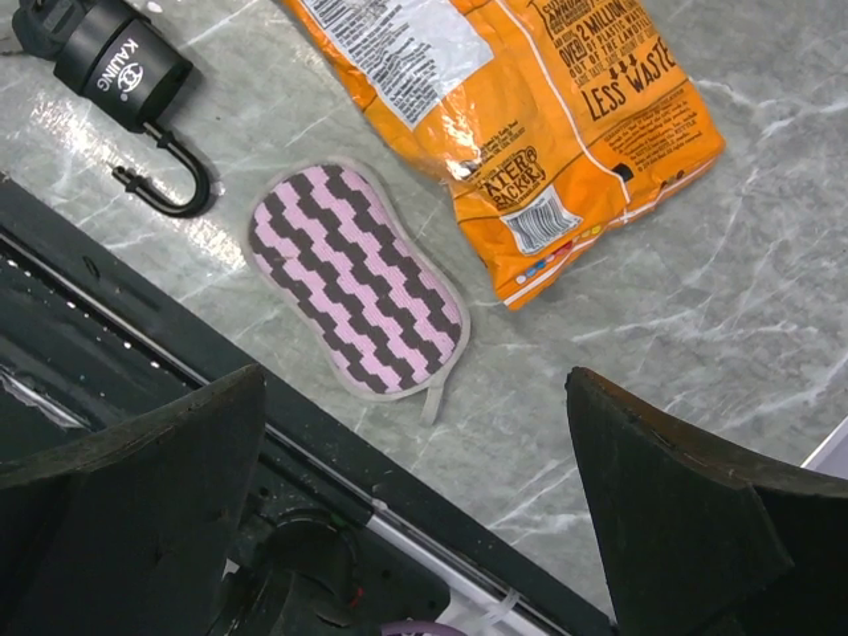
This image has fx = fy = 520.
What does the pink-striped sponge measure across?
About 82 millimetres
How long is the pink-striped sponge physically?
About 161 millimetres
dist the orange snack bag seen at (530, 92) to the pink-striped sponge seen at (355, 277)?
About 143 millimetres
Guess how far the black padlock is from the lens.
About 277 millimetres
